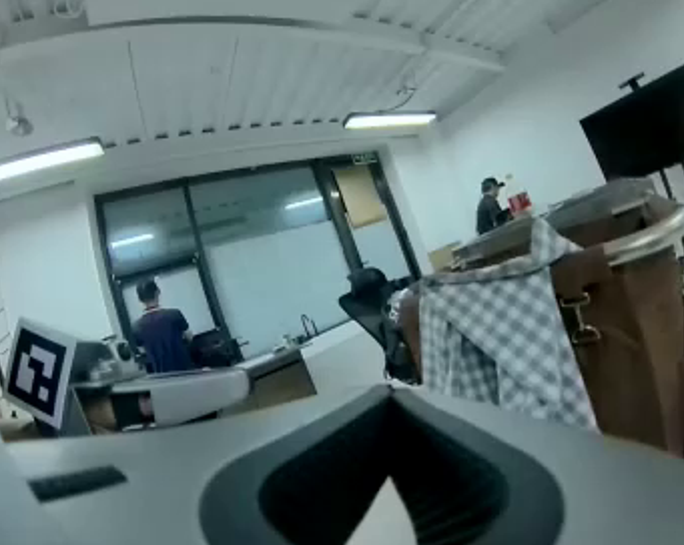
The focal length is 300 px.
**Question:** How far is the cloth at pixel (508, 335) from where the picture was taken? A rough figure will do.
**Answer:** 0.3 m

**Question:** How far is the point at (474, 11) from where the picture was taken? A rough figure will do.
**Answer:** 1.9 m

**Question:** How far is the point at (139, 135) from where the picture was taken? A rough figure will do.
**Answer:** 2.6 m

